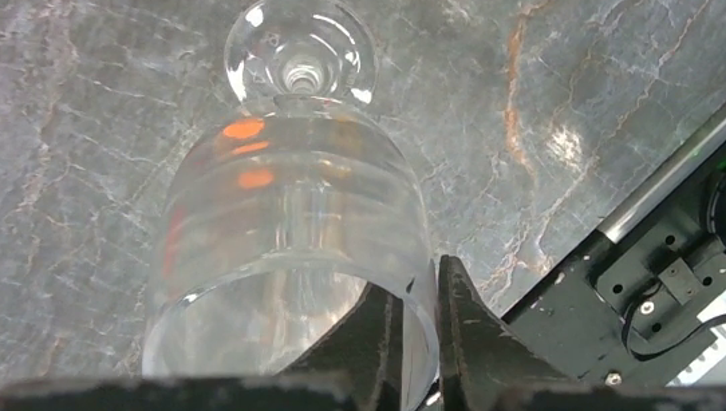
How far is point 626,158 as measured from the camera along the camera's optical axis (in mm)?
297

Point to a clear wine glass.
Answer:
(289, 208)

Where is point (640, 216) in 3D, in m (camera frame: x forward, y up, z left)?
(0.307, -0.006, -0.156)

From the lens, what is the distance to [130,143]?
0.934 ft

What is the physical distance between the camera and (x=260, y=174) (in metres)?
0.126

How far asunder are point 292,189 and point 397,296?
0.031 m

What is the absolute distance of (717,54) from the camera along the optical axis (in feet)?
0.916

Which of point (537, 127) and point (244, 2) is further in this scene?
point (537, 127)

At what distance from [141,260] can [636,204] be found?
263 mm

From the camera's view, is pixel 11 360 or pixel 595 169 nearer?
pixel 595 169

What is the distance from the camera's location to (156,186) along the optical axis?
292 millimetres

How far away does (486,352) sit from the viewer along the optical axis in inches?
3.30

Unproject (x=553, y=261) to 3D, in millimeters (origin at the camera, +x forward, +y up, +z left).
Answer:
(316, -32, -108)

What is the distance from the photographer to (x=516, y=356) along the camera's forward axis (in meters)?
0.082

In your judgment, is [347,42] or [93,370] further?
[93,370]

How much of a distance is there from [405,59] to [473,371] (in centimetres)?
21.9

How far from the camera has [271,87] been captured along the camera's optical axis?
0.900 feet

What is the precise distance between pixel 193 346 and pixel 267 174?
39mm
